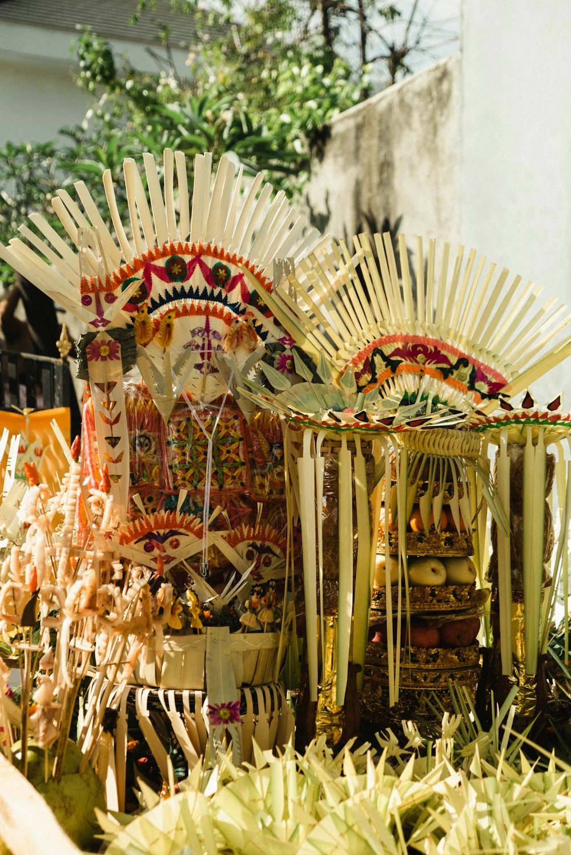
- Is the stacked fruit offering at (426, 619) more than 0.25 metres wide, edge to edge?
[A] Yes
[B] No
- B
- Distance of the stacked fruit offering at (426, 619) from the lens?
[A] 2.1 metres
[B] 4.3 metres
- A
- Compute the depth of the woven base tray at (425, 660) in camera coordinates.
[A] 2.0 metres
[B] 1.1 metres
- A
